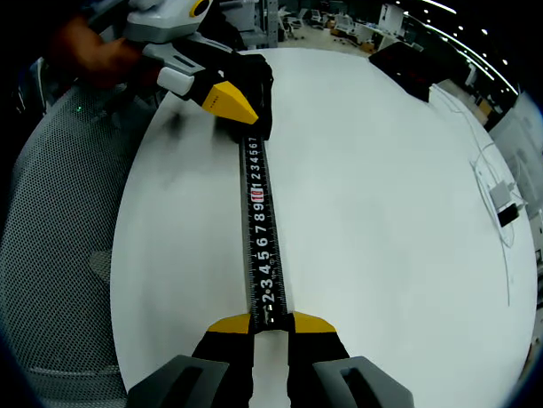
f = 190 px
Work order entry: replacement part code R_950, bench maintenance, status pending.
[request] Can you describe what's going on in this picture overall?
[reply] A black measuring strip with white numbers is stretched across a white tabletop, held at one end by a gripper with yellow-tipped jaws and at the other by a second, grey and black device with a yellow part. A grey mesh surface is on the left, white cables lie on the right, and an office-like room is visible in the background.
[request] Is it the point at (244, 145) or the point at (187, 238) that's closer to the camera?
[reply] the point at (187, 238)
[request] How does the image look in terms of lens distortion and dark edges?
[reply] It has a wide, fisheye-like view with curved lines and dark corners.
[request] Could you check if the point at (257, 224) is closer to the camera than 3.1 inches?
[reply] nope
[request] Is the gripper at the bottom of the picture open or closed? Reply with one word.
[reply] Closed
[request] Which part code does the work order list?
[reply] The work order lists part code R_950.
